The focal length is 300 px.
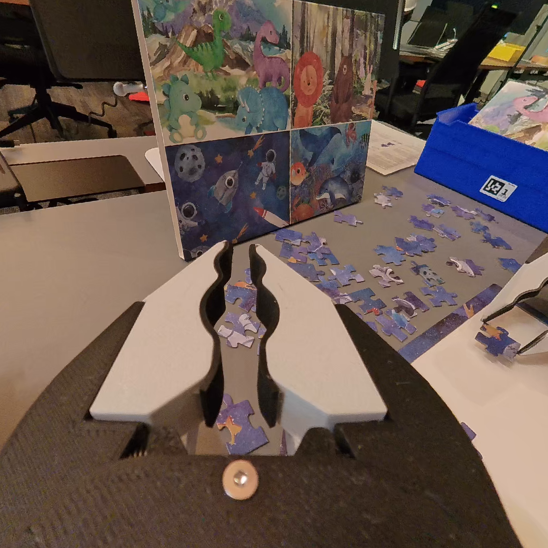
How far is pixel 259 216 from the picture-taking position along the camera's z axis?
34.7 centimetres

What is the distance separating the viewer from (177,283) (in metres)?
0.102

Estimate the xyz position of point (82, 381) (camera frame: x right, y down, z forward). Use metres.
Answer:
(-0.046, 0.025, 0.067)

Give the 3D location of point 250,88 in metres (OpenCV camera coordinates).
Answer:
(-0.025, -0.177, 0.284)

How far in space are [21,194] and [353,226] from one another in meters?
0.403

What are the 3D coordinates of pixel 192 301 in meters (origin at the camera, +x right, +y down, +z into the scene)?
(-0.027, 0.009, 0.094)

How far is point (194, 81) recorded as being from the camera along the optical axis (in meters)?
0.247

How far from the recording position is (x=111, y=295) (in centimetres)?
25.3

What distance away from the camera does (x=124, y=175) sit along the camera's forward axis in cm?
39.6

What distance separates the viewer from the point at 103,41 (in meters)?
0.217

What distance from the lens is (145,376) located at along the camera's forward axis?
0.069 metres

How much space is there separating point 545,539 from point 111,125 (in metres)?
2.427

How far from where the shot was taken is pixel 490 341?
0.950ft

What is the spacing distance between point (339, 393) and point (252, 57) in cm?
30.8

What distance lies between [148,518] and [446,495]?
0.050 meters

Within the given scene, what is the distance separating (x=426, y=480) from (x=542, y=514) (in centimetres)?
23.9

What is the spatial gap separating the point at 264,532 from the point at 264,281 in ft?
0.235

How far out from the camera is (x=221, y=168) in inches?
11.52
